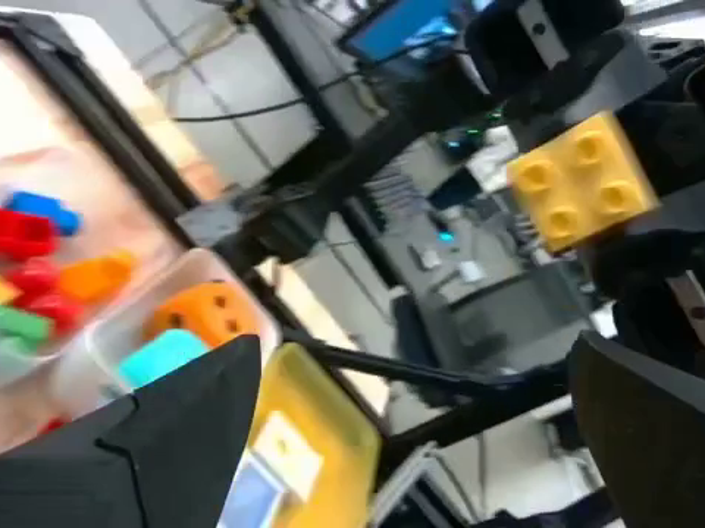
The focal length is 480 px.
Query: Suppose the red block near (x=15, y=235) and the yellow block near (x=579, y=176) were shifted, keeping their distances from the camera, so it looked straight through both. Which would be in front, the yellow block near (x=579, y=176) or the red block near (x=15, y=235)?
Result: the yellow block
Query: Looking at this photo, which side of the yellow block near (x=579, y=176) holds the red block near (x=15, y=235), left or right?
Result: left
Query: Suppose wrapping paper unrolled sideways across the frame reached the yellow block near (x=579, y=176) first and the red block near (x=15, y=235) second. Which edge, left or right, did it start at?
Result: right
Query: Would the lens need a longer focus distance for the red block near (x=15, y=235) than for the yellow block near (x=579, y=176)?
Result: yes
